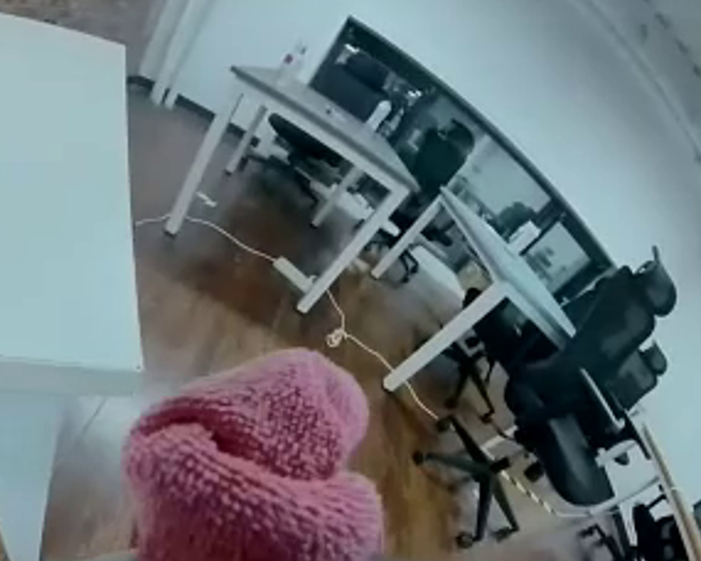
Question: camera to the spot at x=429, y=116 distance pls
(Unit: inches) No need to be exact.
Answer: 122 inches.

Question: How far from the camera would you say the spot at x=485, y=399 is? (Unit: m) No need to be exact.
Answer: 2.28 metres.

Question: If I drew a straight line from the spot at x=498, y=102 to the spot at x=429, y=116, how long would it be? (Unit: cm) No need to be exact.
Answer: 56 centimetres.

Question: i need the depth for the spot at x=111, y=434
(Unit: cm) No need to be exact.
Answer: 73 centimetres.

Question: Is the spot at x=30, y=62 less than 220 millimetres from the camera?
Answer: No.

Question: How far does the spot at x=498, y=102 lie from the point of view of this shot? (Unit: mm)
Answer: 3016 millimetres.

